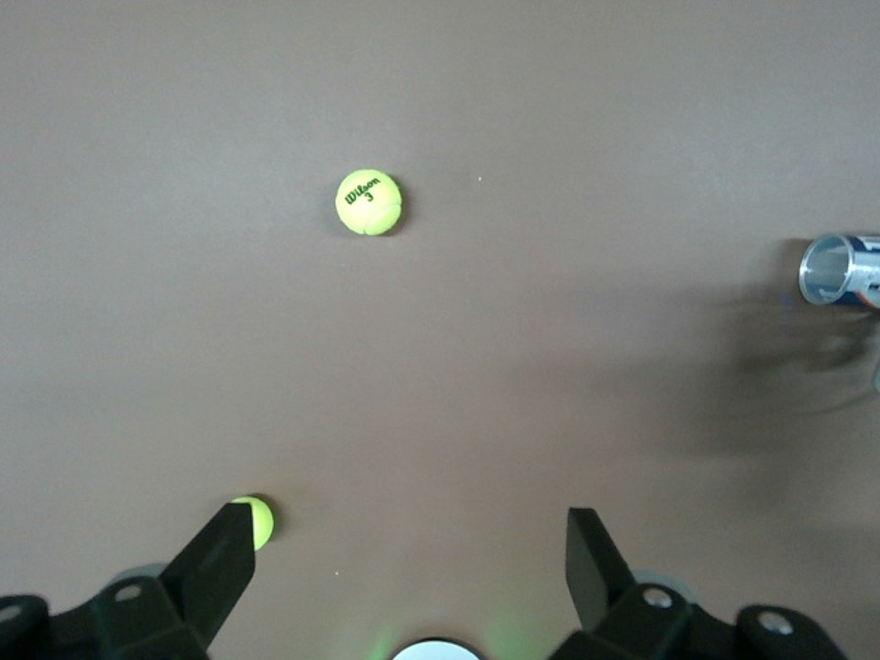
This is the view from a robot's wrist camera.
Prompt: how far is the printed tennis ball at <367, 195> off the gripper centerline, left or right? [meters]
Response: 0.069 m left.

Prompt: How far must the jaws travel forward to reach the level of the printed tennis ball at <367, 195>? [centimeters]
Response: Approx. 39.9 cm.

